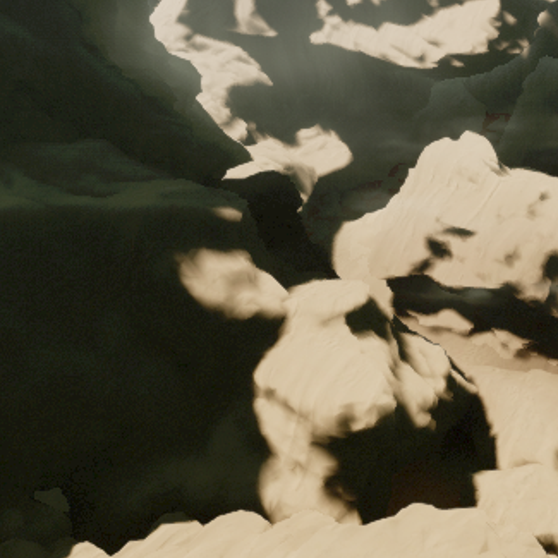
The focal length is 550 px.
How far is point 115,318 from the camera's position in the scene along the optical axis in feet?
81.5

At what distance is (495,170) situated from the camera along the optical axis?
4217 centimetres

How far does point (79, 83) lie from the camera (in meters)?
34.2

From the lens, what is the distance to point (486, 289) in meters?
36.3

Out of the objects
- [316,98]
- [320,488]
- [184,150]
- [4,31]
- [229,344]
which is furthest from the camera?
[316,98]

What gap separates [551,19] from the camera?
71656mm

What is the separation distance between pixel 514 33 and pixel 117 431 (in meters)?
46.1

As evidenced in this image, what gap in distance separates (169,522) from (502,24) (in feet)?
157

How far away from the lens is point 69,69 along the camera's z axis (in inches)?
1332

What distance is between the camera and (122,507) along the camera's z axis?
22.0m

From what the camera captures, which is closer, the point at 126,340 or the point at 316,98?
the point at 126,340

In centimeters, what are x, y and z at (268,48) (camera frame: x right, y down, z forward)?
(-28, -2347, 6227)

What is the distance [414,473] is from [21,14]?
102 feet

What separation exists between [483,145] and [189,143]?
23.9 metres

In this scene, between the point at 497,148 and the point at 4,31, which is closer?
the point at 4,31

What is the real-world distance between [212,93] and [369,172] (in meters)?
16.5

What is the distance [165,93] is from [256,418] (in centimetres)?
2378

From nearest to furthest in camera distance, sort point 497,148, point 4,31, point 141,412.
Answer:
point 141,412 → point 4,31 → point 497,148

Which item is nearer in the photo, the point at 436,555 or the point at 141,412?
the point at 436,555

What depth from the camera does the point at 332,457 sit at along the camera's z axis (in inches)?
833

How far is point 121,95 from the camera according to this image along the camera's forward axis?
3553 cm

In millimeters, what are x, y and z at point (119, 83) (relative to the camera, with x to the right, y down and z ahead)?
(-8536, -10778, 35480)

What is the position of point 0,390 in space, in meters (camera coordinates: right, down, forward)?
(-9.79, 4.26, 21.94)
